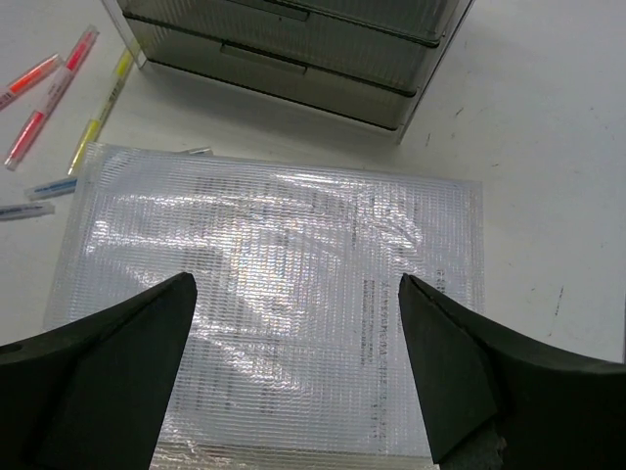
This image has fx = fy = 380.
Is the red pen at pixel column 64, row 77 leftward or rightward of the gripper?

Left, as far as I can tell.

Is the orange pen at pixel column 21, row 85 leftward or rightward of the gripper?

Left, as far as I can tell.

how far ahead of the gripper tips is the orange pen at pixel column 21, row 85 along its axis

Approximately 23.8cm.

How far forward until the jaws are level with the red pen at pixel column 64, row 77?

Around 24.5cm forward.

